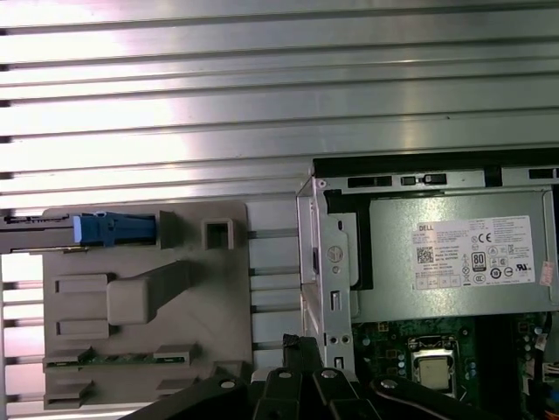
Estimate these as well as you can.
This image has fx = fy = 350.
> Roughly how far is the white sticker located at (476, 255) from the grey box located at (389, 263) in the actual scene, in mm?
roughly 56 millimetres
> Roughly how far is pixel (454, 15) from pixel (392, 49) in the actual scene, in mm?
roughly 81 millimetres
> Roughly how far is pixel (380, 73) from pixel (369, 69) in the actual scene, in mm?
roughly 13 millimetres
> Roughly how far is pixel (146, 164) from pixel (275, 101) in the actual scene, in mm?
roughly 157 millimetres
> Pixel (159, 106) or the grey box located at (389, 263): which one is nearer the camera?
the grey box located at (389, 263)
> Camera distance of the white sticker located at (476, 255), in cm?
roughly 21.5 centimetres
